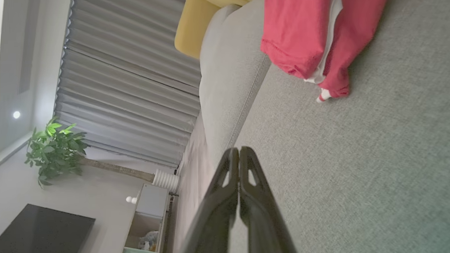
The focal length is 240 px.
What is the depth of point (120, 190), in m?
3.347
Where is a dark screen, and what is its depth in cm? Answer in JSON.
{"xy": [27, 250], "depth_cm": 212.9}
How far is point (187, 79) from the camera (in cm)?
370.9
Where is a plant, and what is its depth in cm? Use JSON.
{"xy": [55, 150], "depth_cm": 296.8}
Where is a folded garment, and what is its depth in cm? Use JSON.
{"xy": [316, 11], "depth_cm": 18.6}
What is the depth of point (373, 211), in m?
0.143
